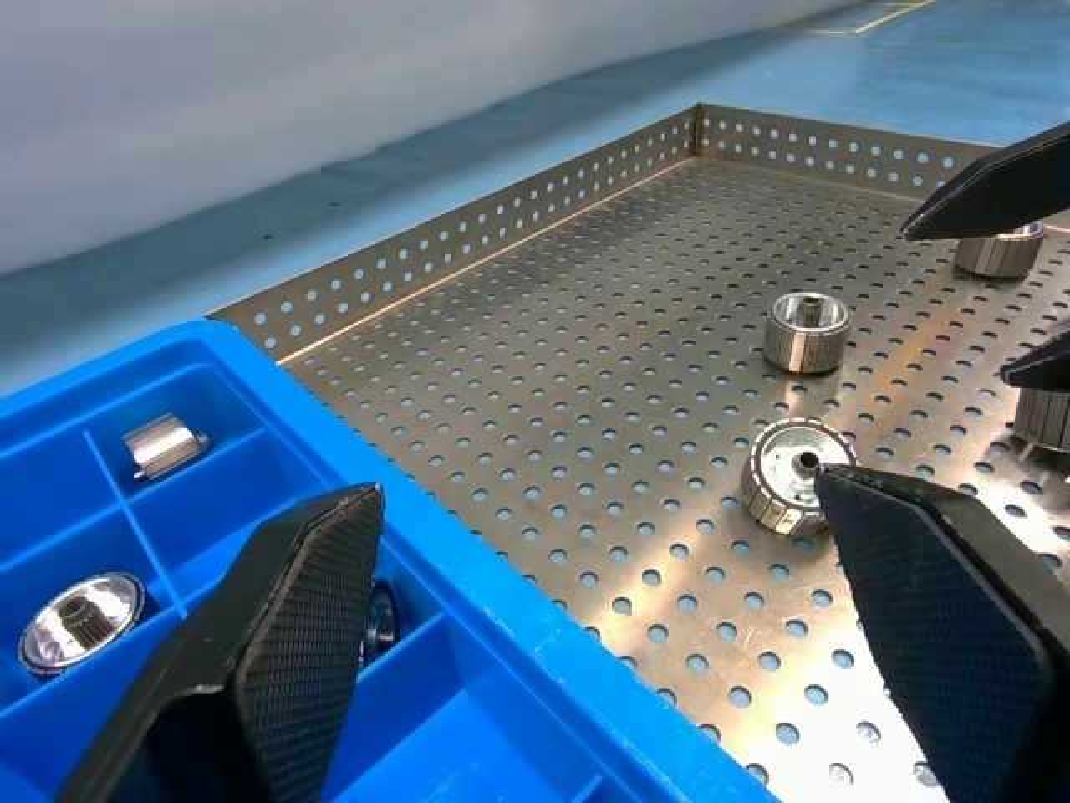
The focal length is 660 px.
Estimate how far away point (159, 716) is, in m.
0.06
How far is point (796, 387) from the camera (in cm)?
30.1
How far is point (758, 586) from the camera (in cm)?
22.4
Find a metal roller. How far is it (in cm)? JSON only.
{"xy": [808, 327], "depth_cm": 30.1}
